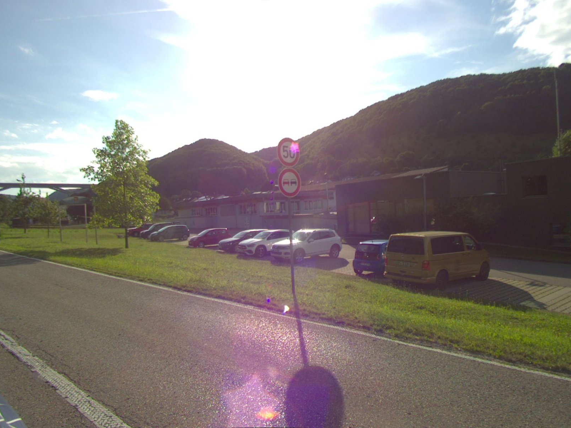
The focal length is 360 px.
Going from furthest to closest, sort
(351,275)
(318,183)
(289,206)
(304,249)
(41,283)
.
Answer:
1. (289,206)
2. (304,249)
3. (351,275)
4. (41,283)
5. (318,183)

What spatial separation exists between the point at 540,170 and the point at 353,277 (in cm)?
1465

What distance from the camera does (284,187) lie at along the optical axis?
721 cm

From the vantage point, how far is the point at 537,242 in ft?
71.3

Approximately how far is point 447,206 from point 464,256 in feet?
35.0

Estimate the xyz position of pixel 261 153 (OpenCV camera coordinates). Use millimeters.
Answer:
(-494, -1183, 7192)

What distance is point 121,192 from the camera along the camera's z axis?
72.1 feet

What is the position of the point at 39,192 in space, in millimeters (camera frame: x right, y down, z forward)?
(-30386, -2558, 42458)

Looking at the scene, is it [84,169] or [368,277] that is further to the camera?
[84,169]

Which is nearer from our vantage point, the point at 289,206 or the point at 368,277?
the point at 368,277

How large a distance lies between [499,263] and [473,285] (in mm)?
6174

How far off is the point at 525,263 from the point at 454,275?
7.95 m

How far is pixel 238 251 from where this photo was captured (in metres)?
22.7

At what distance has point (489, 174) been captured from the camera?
96.3 ft

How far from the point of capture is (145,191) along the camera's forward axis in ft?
72.7

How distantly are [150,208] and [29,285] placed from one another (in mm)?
15152

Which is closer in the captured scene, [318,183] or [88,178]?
[318,183]

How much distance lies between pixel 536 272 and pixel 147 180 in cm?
2075

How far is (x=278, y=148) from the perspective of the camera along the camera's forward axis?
23.6 feet

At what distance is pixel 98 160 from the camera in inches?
815

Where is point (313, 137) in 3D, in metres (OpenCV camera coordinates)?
(0.55, -1.48, 7.10)

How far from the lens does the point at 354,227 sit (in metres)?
32.8

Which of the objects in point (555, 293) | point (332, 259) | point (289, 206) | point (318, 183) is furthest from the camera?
point (289, 206)
